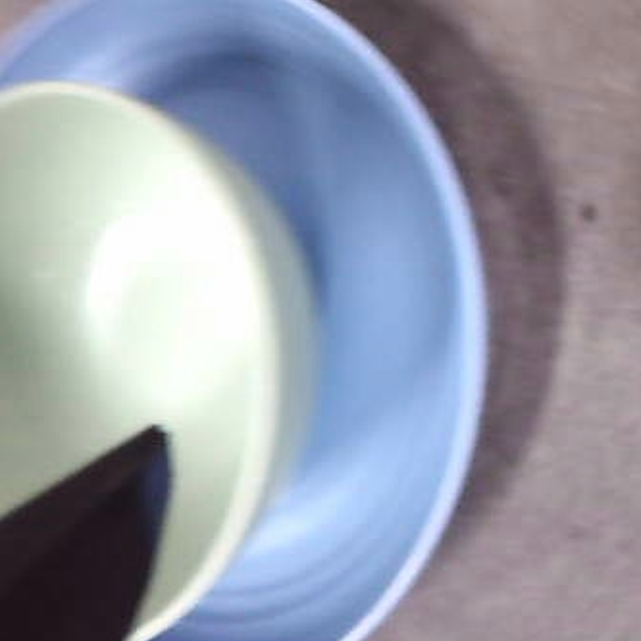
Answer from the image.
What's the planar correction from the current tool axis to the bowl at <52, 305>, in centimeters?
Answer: Shift 11.3 cm to the left and 4.3 cm down.
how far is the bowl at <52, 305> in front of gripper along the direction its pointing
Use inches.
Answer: About 5.6 in.
